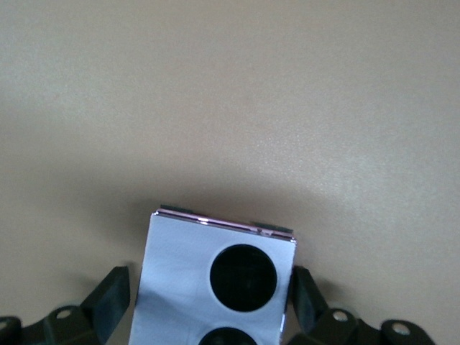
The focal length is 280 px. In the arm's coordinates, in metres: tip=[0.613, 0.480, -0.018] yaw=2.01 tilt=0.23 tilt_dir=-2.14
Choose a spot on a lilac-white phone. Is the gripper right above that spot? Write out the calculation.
Lilac-white phone: at (219, 287)
Going straight down, the gripper lands at: (213, 274)
Error right in the picture: about 0.009 m
Error up in the picture: about 0.002 m
Picture right, in the arm's axes = (cos(yaw), sin(yaw)) = (cos(2.01), sin(2.01)) = (-0.425, 0.905)
Picture up, in the arm's axes = (-sin(yaw), cos(yaw)) = (-0.905, -0.425)
Move = error right * picture right + error up * picture up = 0.009 * (-0.425, 0.905) + 0.002 * (-0.905, -0.425) = (-0.006, 0.007) m
Goal = tip + move = (0.613, 0.480) + (-0.006, 0.007) = (0.607, 0.487) m
Length of the move = sqrt((-0.006)^2 + 0.007^2) = 0.009 m
Lined up (within 0.02 m)? 0.009 < 0.02, so yes
